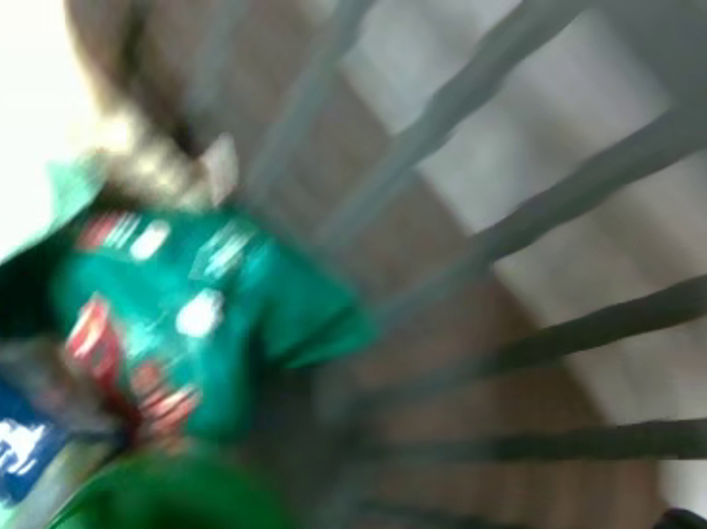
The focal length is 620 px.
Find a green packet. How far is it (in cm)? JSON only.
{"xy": [192, 305], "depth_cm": 20.7}
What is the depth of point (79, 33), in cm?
19.9
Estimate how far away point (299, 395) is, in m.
0.32
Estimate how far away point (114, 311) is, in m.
0.20
